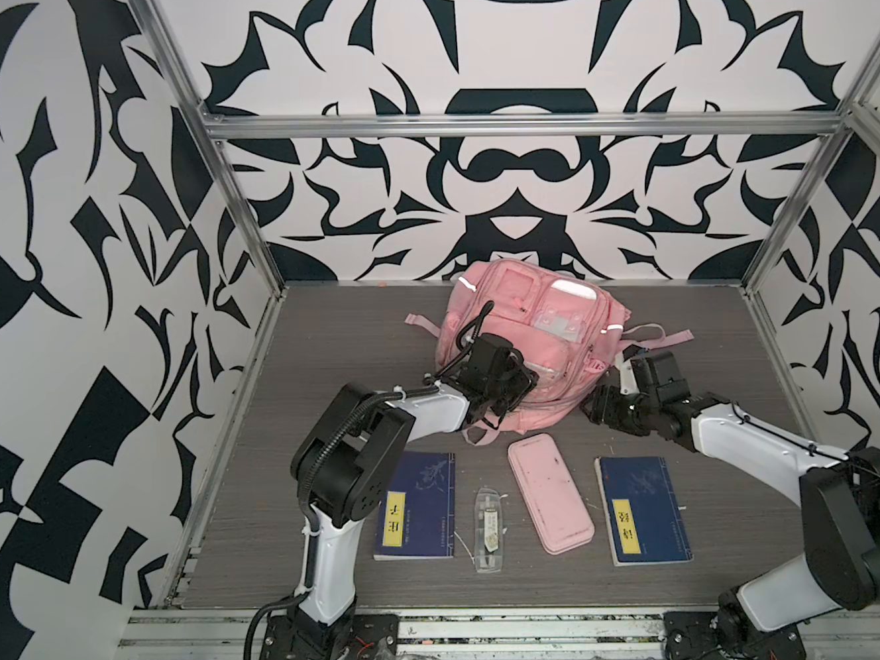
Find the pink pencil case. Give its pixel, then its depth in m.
(563, 524), 0.844 m
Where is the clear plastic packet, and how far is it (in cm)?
(488, 500), 88.6 cm
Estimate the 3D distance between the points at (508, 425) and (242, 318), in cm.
66.2
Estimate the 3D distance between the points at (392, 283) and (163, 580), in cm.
75.8
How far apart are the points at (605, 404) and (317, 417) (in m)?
0.466
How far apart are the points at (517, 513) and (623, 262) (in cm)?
67.8
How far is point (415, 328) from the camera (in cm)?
115.2
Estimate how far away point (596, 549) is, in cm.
84.3
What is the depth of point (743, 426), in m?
0.594
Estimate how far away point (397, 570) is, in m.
0.825
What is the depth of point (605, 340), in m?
1.084
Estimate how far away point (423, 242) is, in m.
1.189
